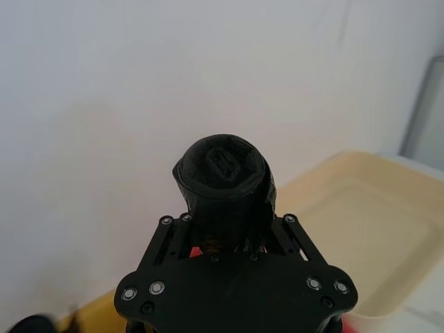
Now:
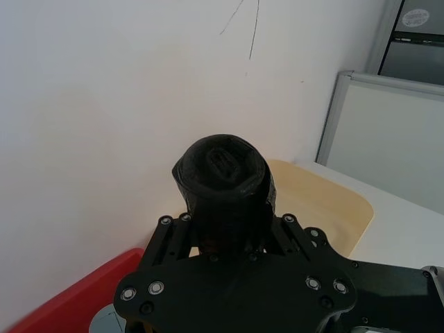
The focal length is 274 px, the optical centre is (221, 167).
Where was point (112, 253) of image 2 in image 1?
hidden
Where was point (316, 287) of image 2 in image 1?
on the gripper
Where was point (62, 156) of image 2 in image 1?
[209, 134]
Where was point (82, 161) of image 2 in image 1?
hidden
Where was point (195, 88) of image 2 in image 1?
[314, 72]
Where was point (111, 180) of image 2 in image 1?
hidden
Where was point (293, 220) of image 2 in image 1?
on the gripper
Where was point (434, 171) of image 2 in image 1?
out of view
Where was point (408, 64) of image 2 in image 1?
out of view
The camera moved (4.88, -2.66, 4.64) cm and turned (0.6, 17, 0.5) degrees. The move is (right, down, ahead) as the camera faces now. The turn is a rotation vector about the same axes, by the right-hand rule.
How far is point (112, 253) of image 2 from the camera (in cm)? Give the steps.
Match in image 1: hidden, so can't triangulate
Depth ~ 39.0 cm
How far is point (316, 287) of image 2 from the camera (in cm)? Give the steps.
Match in image 1: it moves with the camera, so can't triangulate
Depth ~ 11.1 cm
